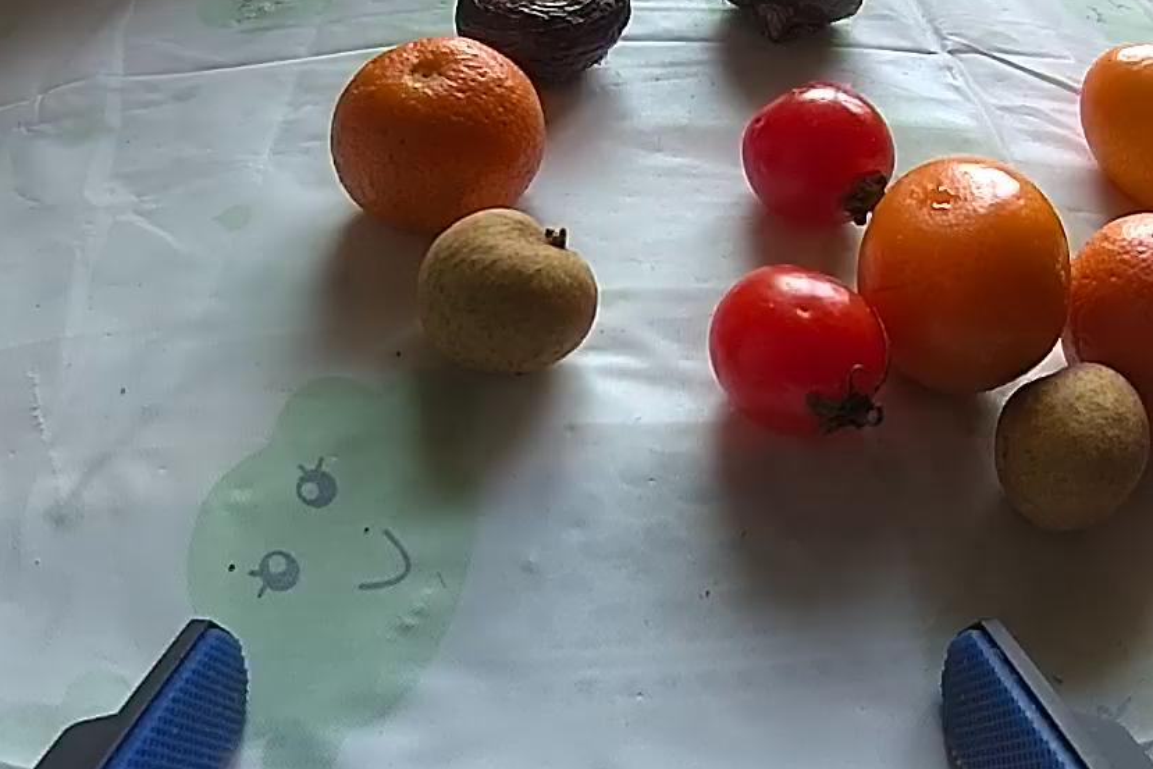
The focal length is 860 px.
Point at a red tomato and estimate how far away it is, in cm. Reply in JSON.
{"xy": [801, 356], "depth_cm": 11.8}
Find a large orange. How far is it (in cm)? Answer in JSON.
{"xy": [963, 256], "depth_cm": 11.7}
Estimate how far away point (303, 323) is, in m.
0.147
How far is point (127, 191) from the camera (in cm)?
17.1
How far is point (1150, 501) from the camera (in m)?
0.125
